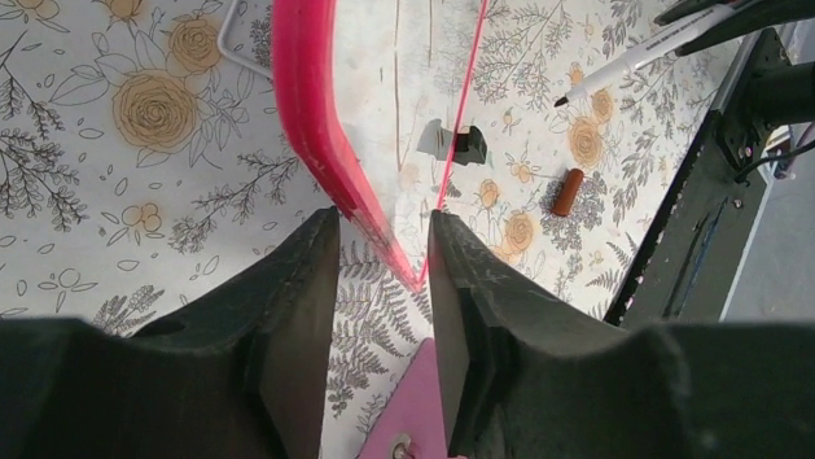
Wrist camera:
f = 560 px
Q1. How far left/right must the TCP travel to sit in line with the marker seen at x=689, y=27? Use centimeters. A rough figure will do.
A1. 13 right

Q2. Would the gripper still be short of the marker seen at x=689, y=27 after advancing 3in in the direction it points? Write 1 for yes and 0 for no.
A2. 1

